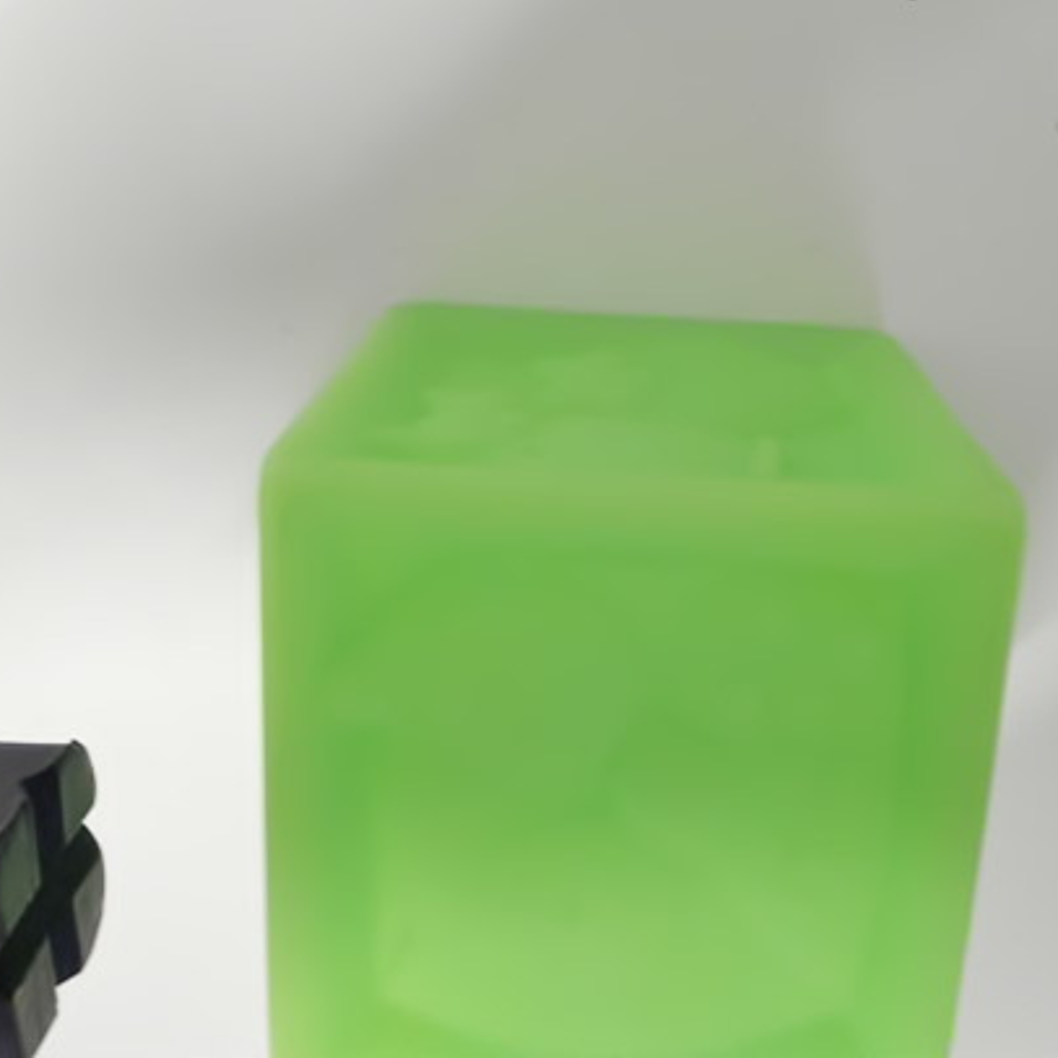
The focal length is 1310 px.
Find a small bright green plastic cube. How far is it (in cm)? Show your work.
Location: (640, 596)
Opposite edges: (266, 681), (1002, 681)
Size in pixels = 1002 - 266 = 736 px
Real size: about 5.4 cm
Depth = focal length * real size / size in pixels = 1310 * 5.4 / 736 = 9.6 cm
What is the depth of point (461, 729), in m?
0.10
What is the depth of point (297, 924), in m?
0.10
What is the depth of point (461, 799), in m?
0.10
